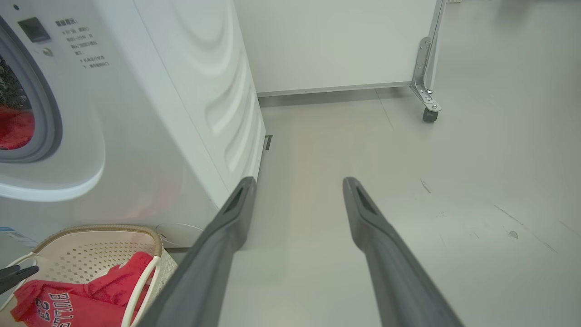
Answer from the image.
[request] Which one is closer up, the spot at pixel <377, 100> or the castor at <428, 113>?
A: the castor at <428, 113> B: the spot at pixel <377, 100>
[reply] A
[request] What is the depth value of the spot at pixel <59, 250>?
A: 0.435 m B: 0.872 m
[reply] A
[request] Which one is less deep in the scene, the spot at pixel <208, 38> or the spot at pixel <109, 143>?
A: the spot at pixel <109, 143> B: the spot at pixel <208, 38>
[reply] A
[request] Which is the more distant of the spot at pixel <378, 50> and the spot at pixel <453, 30>?
A: the spot at pixel <453, 30> B: the spot at pixel <378, 50>
[reply] A
[request] Looking at this photo, what's the depth of the spot at pixel <499, 291>?
A: 0.389 m B: 0.243 m
[reply] A
[request] Please compute the straight-line distance between the castor at <428, 113> and the spot at pixel <377, 100>.
A: 0.219 m B: 0.123 m C: 0.039 m D: 0.069 m
[reply] A
